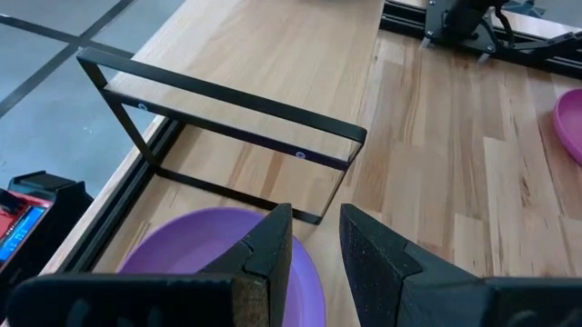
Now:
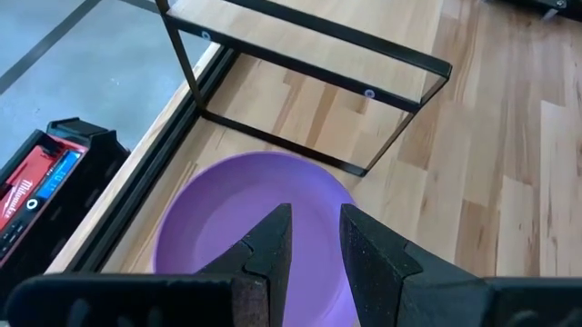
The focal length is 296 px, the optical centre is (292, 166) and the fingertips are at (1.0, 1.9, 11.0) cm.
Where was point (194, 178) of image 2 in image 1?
[147, 238]
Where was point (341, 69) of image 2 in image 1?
[272, 134]
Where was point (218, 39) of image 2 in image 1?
[155, 110]
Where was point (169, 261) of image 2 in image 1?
out of view
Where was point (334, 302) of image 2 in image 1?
out of view
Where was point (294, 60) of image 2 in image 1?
[227, 127]
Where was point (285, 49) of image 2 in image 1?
[218, 118]
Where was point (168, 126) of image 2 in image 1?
[120, 187]
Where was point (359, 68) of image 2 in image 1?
[289, 133]
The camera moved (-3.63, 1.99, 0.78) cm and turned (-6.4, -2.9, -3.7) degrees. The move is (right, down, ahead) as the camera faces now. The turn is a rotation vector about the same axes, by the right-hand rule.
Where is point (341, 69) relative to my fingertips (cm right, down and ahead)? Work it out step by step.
Same point in image 1: (272, 134)
Lens distortion: small
With the camera's turn undone = (272, 134) rotated by (6.4, 2.9, 3.7) degrees = (290, 99)
Parallax in x = 290 - 341 = -51 px
Pixels from centre = 290 - 292 = -2 px
Depth = (focal length × move right - pixels from centre × move ahead) / parallax = (296 × (-3.63) - (-2) × 0.78) / (-51) = (-1074.48 - (-1.56)) / (-51) = -1072.92 / (-51) = 21.0 cm
Right of the camera = (x - centre x) × depth / focal length = (341 - 292) × 21.0 / 296 = 3.5 cm
Down from the camera = (y - centre y) × depth / focal length = (69 - 166) × 21.0 / 296 = -6.9 cm
Offset = (right, down, depth) - fingertips = (3.5, -6.9, 21.0) - (1.0, 1.9, 11.0) = (2.5, -8.8, 10.0) cm
Between the fingers? no
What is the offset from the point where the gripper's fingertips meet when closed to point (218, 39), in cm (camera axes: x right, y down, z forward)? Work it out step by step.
Same point in image 1: (155, 110)
Lens distortion: small
With the camera's turn undone = (155, 110) rotated by (6.4, 2.9, 3.7) degrees = (174, 68)
Parallax in x = 174 - 218 = -44 px
Pixels from centre = 174 - 292 = -118 px
Depth = (focal length × move right - pixels from centre × move ahead) / parallax = (296 × (-3.63) - (-118) × 0.78) / (-44) = (-1074.48 - (-92.04)) / (-44) = -982.44 / (-44) = 22.3 cm
Right of the camera = (x - centre x) × depth / focal length = (218 - 292) × 22.3 / 296 = -5.6 cm
Down from the camera = (y - centre y) × depth / focal length = (39 - 166) × 22.3 / 296 = -9.6 cm
Offset = (right, down, depth) - fingertips = (-5.6, -9.6, 22.3) - (1.0, 1.9, 11.0) = (-6.6, -11.5, 11.3) cm
Between the fingers? no
